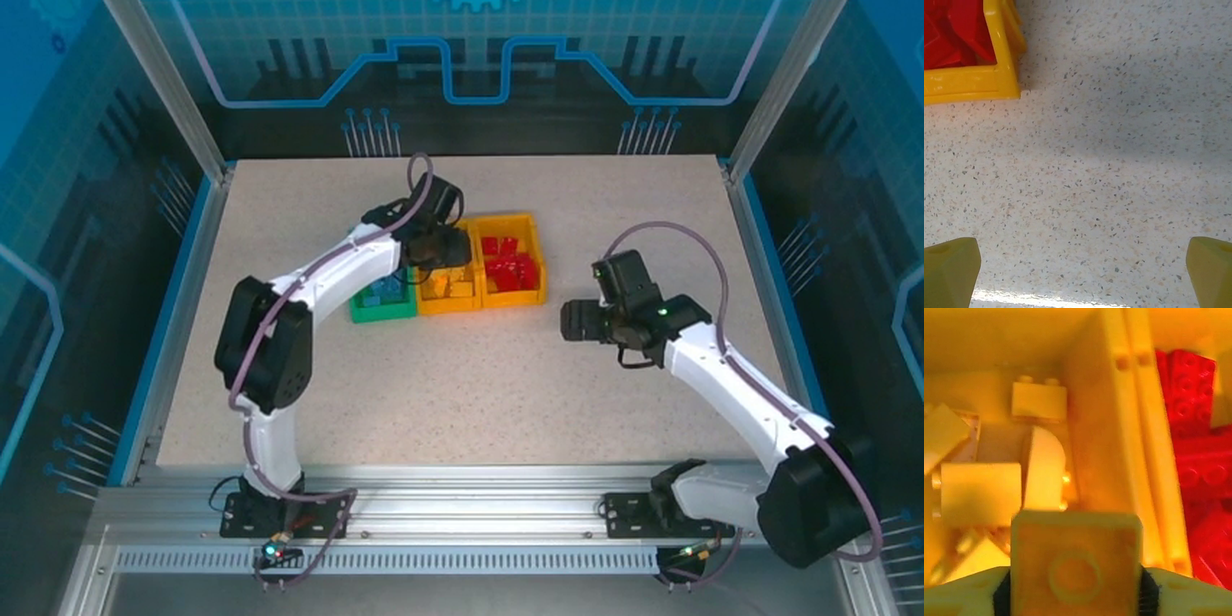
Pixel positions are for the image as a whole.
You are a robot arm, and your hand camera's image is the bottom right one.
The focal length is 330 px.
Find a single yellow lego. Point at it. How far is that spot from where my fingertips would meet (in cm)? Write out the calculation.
Where the fingertips would meet: at (1077, 583), depth: about 9.3 cm
Single yellow lego: at (1075, 555), depth: about 7.9 cm
Forward = object depth - fingertip depth = 7.9 - 9.3 = -1.4 cm
Right of the fingertips: about -0.1 cm
Down from the fingertips: about -1.2 cm
Distance = sqrt(forward^2 + right^2 + down^2) = sqrt((-1.4)^2 + (-0.1)^2 + (-1.2)^2) = 1.8 cm
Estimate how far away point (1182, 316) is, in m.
0.158
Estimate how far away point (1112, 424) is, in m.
0.142
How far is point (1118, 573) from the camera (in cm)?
8.0
